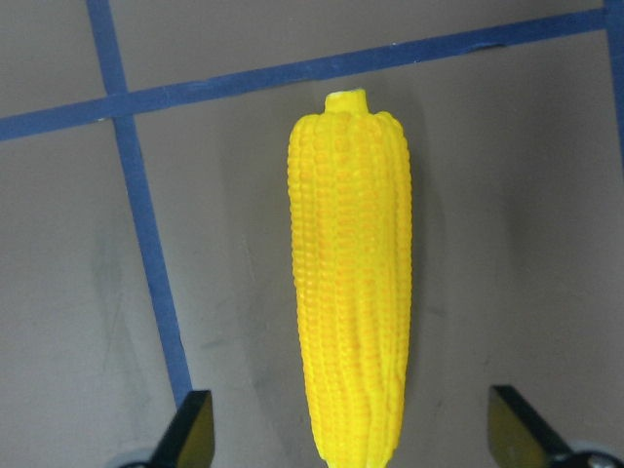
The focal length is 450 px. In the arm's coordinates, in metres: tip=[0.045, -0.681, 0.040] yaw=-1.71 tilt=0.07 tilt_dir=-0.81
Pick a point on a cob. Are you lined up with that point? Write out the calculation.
Cob: pixel (351, 292)
Spot straight below the gripper: (341, 376)
Gap right in the picture ≈ 0.003 m
Gap up in the picture ≈ 0.034 m
Picture right, in the arm's axes = (cos(yaw), sin(yaw)) = (cos(-1.71), sin(-1.71)) = (-0.139, -0.990)
Picture up, in the arm's axes = (-sin(yaw), cos(yaw)) = (0.990, -0.139)
Move = gap right × picture right + gap up × picture up = 0.003 × (-0.139, -0.990) + 0.034 × (0.990, -0.139) = (0.033, -0.008) m
Target = tip + move = (0.045, -0.681) + (0.033, -0.008) = (0.078, -0.689) m
Length of the move = √(0.033² + (-0.008)²) = 0.034 m
Lined up (within 0.02 m)? 0.034 ≥ 0.02, so no
